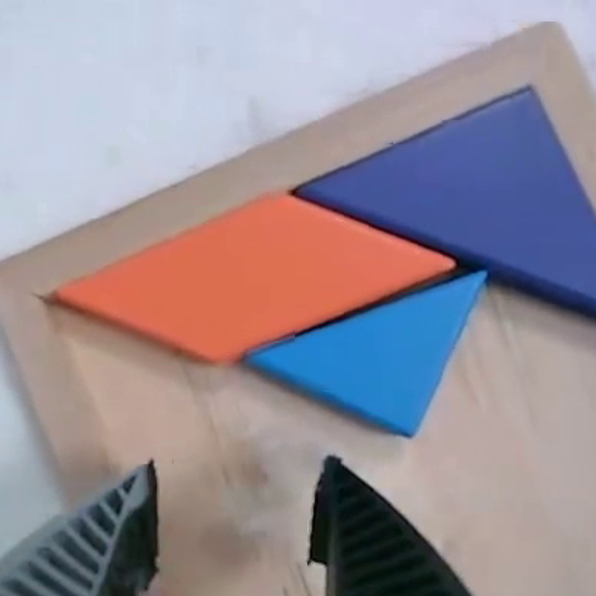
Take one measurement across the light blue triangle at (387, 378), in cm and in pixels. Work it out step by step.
True size ≈ 2.4 cm
Edges: (362, 310), (409, 435)
Size in pixels = sqrt((409 - 362)^2 + (435 - 310)^2) = 134 px
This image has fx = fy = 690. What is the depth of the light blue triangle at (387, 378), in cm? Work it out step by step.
Distance = focal length * true size / size in pixels = 690 * 2.4 / 134 = 12.4 cm
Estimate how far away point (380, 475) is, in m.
0.134
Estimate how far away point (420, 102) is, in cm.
12.9
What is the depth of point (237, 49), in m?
0.139
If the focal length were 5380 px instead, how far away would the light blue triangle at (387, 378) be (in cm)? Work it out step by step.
Distance = focal length * true size / size in pixels = 5380 * 2.4 / 134 = 96.4 cm
